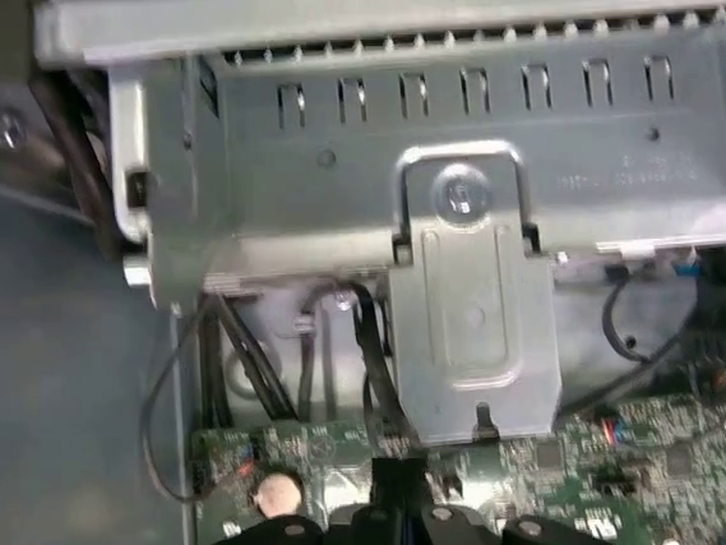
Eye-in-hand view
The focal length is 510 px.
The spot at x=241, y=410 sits 24.8 centimeters from the camera.
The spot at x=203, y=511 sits 22.8 centimeters from the camera.
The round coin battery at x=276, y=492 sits 22.2 centimeters from the camera.
